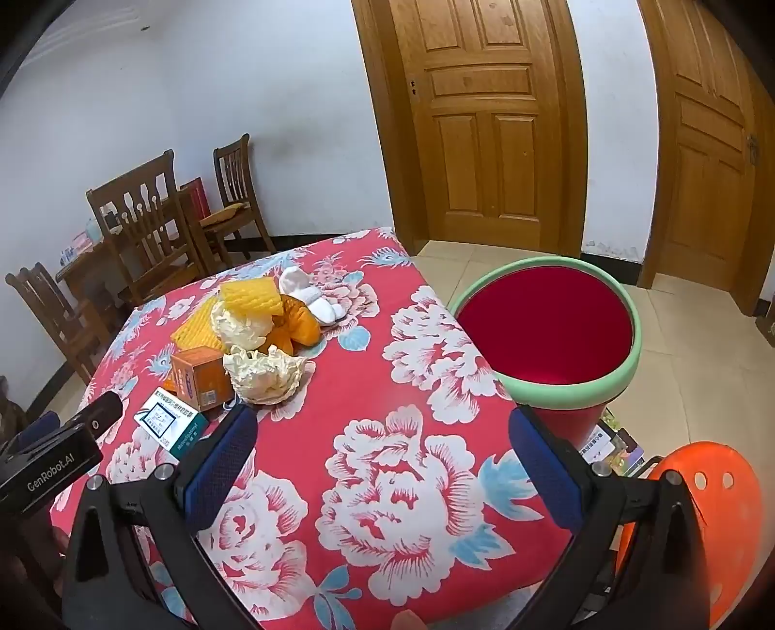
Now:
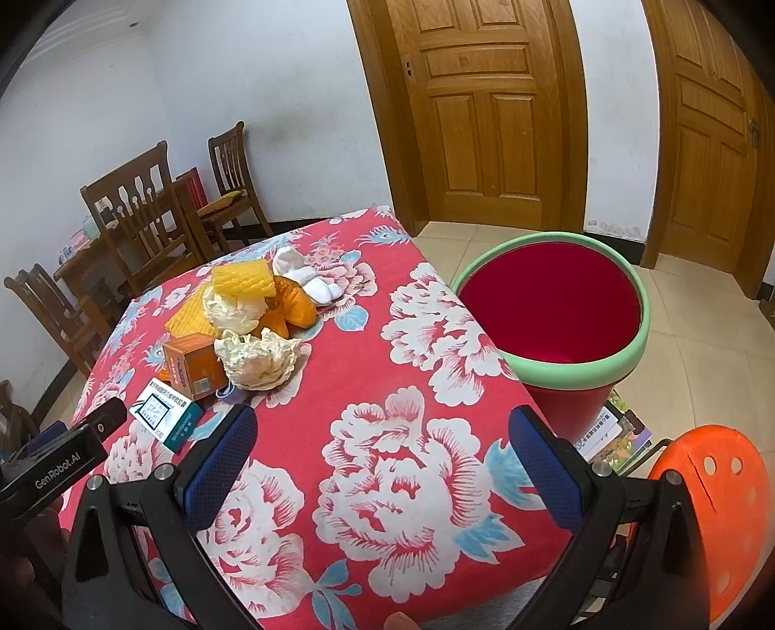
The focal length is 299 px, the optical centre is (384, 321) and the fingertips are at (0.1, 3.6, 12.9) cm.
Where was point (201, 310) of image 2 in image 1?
[208, 324]
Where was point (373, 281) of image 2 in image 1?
[375, 302]
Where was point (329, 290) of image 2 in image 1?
[333, 310]
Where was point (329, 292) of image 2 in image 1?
[332, 312]
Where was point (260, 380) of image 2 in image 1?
[266, 395]
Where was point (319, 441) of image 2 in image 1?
[322, 454]
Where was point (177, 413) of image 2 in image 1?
[183, 423]
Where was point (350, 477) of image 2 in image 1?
[352, 488]
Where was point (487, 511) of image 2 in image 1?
[480, 521]
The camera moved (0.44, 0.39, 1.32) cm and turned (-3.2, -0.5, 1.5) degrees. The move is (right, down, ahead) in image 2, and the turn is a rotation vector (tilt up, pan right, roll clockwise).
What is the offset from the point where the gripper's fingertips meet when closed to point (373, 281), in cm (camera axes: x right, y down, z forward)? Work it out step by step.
In image 1: (375, 302)
Lens distortion: small
With the camera's turn undone = (375, 302) rotated by (3.2, 0.5, -1.5) degrees = (377, 285)
Parallax in x = 377 − 373 = 4 px, too small to triangulate
Depth ≈ 32.8 cm
Right of the camera = (x − centre x) × depth / focal length = (373 − 384) × 32.8 / 299 = -1.2 cm
Down from the camera = (y − centre y) × depth / focal length = (281 − 321) × 32.8 / 299 = -4.4 cm
Offset = (right, down, depth) − fingertips = (-1.2, -4.4, 32.8) − (0.1, 3.6, 12.9) = (-1.3, -8.0, 19.9) cm
Is that point where the fingertips would close? no
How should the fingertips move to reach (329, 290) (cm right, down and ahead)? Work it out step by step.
In image 1: (333, 310)
Lens distortion: small
With the camera's turn undone = (333, 310) rotated by (3.2, 0.5, -1.5) degrees = (335, 295)
Parallax in x = 335 − 329 = 6 px, too small to triangulate
Depth ≈ 30.0 cm
Right of the camera = (x − centre x) × depth / focal length = (329 − 384) × 30.0 / 299 = -5.5 cm
Down from the camera = (y − centre y) × depth / focal length = (290 − 321) × 30.0 / 299 = -3.1 cm
Offset = (right, down, depth) − fingertips = (-5.5, -3.1, 30.0) − (0.1, 3.6, 12.9) = (-5.6, -6.7, 17.1) cm
Is that point where the fingertips would close? no
